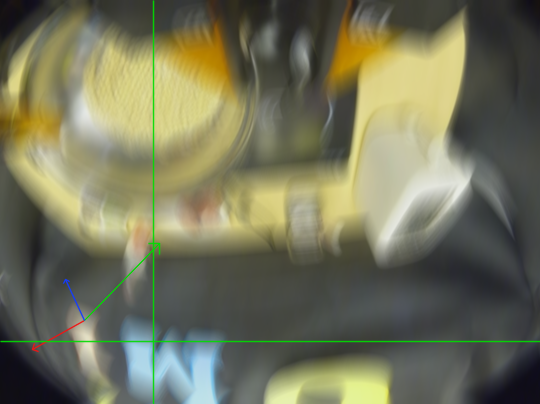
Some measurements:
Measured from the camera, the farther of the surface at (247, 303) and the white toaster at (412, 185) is the surface at (247, 303).
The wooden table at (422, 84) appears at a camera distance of 27.2 cm.
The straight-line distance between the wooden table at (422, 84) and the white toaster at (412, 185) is 23.0 cm.
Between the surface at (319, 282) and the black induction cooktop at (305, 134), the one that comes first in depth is the black induction cooktop at (305, 134).
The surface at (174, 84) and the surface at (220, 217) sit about 40.7 cm from each other.
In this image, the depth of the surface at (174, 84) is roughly 18.6 cm.
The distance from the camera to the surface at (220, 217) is 54.9 cm.
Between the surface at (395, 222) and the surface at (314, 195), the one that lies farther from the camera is the surface at (314, 195).
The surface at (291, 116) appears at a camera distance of 28.6 cm.
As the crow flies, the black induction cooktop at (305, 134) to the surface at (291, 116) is 4.1 cm.
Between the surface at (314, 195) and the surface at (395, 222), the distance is 20.6 cm.
